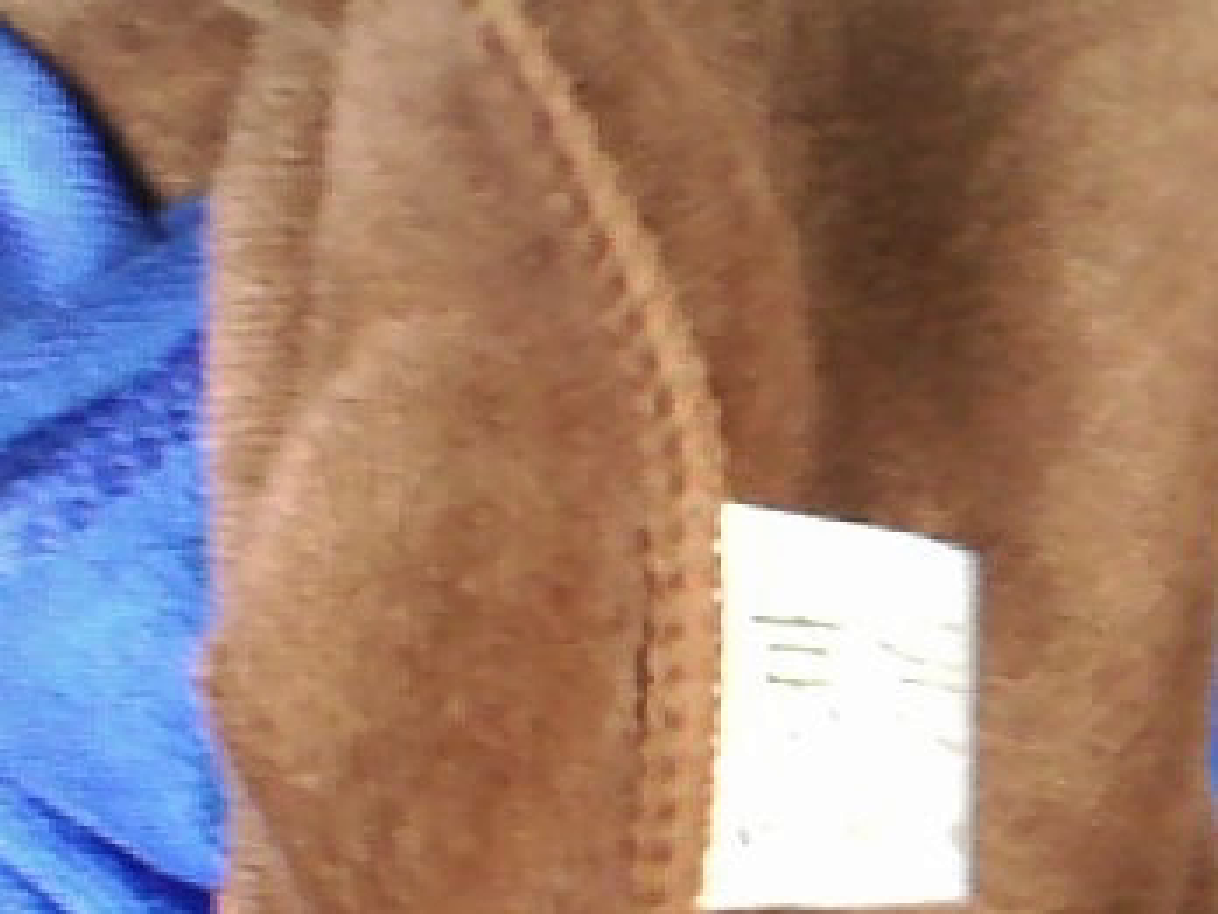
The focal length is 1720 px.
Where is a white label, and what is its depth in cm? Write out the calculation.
Pixel: (848, 625)
Edges: (837, 907), (844, 522)
Span in pixels = √((844 - 837)² + (907 - 522)²) = 385 px
True span ≈ 2.5 cm
Depth = focal length · true span / span in pixels = 1720 · 2.5 / 385 = 11.2 cm
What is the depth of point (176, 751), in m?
0.148
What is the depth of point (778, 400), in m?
0.127
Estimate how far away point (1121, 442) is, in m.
0.133
